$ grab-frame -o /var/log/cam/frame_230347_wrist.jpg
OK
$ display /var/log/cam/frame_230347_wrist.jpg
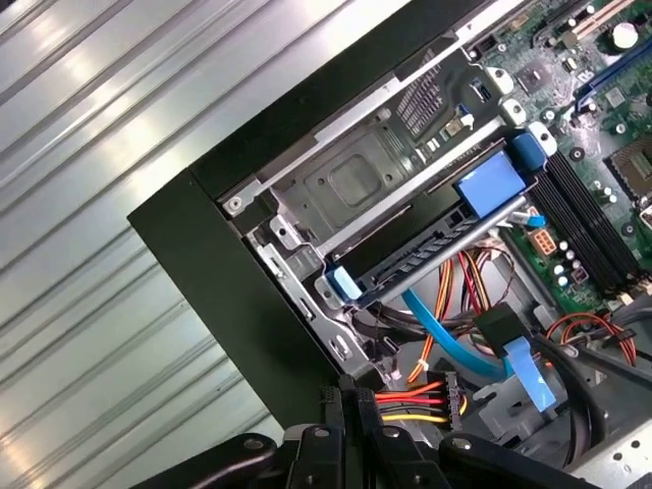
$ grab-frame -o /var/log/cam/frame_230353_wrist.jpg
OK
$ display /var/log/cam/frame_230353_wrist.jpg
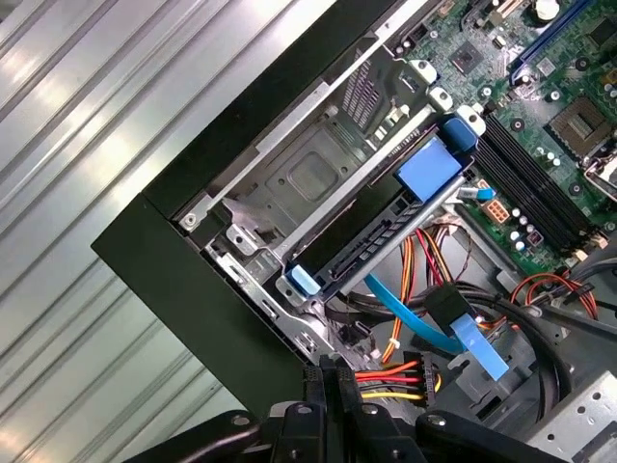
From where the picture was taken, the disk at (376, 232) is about 19 centimetres away.
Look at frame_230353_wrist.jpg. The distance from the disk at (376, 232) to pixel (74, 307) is 31 centimetres.
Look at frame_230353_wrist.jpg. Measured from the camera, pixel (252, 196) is 34 centimetres away.
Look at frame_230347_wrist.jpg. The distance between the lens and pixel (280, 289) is 18 centimetres.
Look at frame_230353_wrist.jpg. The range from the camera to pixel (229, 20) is 34 centimetres.
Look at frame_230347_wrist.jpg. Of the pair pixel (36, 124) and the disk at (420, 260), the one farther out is pixel (36, 124).
